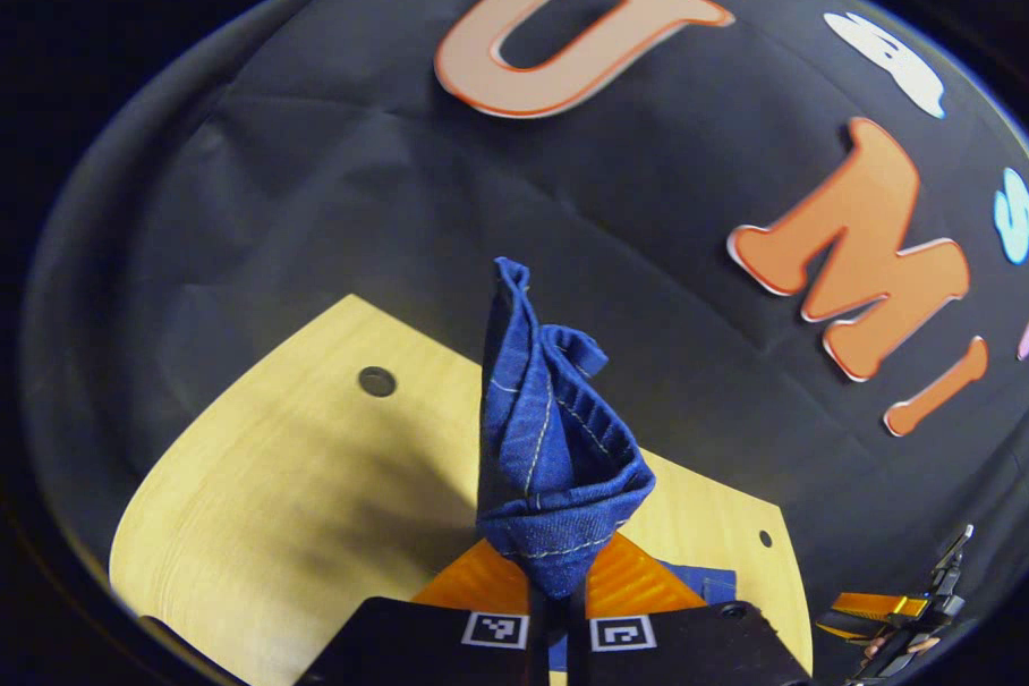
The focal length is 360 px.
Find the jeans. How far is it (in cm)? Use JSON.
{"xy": [550, 447], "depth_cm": 9.8}
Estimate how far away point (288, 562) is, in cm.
25.2
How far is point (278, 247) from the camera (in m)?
0.40
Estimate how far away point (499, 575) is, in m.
0.10
